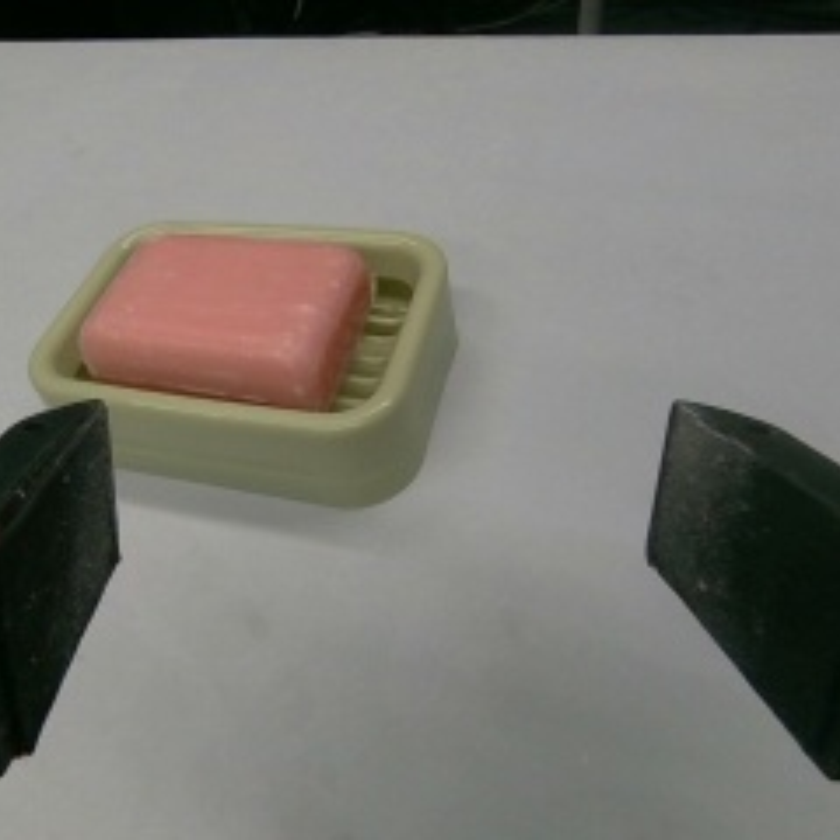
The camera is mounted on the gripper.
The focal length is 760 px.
(1) To be centred horizontally in the shot, must the pink soap move to the right or to the left?
Solution: right
(2) Where is the pink soap vertically in the frame compared to the soap dish near (334, 456), up or down?
Solution: up
